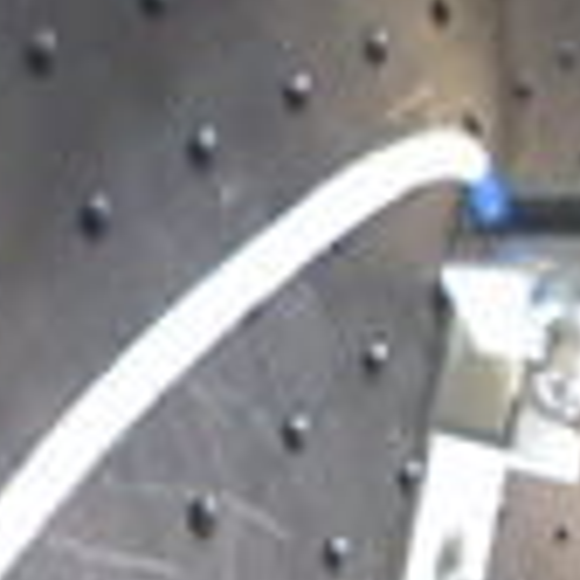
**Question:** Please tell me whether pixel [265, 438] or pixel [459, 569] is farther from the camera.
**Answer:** pixel [459, 569]

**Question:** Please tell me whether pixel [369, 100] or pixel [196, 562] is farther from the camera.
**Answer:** pixel [369, 100]

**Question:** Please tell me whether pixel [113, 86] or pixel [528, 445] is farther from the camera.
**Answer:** pixel [528, 445]

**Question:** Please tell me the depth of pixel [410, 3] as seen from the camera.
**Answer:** 16.4cm

